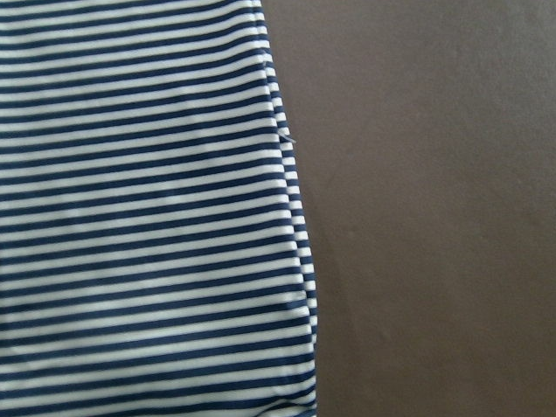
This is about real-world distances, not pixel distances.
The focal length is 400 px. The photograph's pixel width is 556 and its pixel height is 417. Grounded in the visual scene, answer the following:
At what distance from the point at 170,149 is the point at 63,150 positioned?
44 mm

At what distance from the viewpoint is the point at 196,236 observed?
15.7 cm

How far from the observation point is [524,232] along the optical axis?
0.17 meters

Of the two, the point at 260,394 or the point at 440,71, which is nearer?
the point at 260,394

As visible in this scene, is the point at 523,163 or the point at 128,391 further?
the point at 523,163

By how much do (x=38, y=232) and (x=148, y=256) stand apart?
0.04 m

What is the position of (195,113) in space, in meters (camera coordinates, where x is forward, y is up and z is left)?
(0.164, 0.039, 0.033)

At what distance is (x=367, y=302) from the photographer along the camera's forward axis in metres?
0.16

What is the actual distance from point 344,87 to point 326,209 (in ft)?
0.17

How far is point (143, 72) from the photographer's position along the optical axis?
16.8cm

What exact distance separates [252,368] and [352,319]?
0.144 ft

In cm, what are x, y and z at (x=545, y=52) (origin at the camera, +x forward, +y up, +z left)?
(17.2, 6.7, -11.5)

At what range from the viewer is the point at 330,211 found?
16.5 cm

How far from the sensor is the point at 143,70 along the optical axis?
16.9 centimetres

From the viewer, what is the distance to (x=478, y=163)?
168 millimetres

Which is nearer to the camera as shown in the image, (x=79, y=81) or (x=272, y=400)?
(x=272, y=400)

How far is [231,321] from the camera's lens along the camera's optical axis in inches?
5.95

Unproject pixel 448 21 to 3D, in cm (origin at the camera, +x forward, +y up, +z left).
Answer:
(17.3, 8.1, -7.3)

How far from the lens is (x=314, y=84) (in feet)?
0.56

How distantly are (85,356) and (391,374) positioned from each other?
0.12 m
